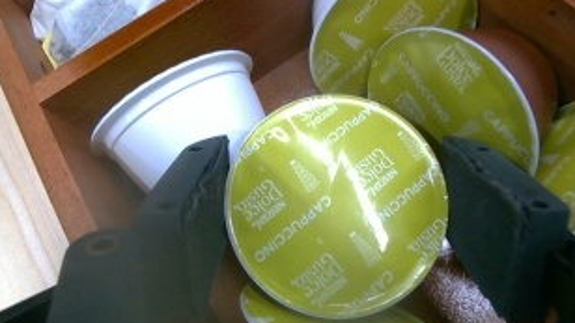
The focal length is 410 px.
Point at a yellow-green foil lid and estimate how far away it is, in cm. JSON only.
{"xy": [336, 206], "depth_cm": 8.2}
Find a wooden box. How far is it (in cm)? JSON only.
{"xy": [241, 10], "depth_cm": 12.4}
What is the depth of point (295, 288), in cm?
8.1
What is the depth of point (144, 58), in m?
0.115
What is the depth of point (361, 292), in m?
0.080
